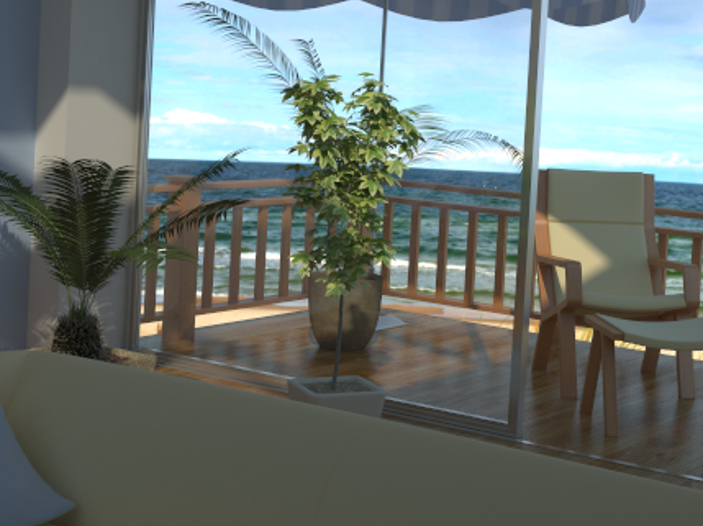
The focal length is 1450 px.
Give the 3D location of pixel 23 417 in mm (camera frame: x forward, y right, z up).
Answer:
(3697, -785, -367)

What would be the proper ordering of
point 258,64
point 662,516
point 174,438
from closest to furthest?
point 662,516
point 174,438
point 258,64

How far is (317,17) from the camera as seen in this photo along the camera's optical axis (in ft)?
20.6

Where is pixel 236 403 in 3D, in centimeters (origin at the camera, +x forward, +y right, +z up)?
(343, -26, -32)

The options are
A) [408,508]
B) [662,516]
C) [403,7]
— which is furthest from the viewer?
[403,7]

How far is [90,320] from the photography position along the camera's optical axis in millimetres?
5842

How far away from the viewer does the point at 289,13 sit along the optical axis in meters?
6.38

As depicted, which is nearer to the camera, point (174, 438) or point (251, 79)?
point (174, 438)

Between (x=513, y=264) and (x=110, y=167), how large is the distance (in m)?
1.79

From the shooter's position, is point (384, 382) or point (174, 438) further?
point (384, 382)

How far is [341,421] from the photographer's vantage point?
128 inches

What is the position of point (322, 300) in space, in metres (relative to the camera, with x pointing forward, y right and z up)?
(6.38, -0.12, -0.16)

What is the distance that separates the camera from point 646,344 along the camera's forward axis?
19.1 ft

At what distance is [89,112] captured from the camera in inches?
266

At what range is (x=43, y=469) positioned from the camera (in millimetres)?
3601

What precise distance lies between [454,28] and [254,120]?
114 cm

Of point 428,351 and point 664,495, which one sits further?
point 428,351

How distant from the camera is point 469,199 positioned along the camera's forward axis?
5.86m

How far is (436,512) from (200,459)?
63 cm

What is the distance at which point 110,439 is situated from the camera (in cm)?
351

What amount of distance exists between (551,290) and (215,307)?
1590mm

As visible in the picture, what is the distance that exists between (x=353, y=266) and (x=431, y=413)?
883mm

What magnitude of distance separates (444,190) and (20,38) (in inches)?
83.2
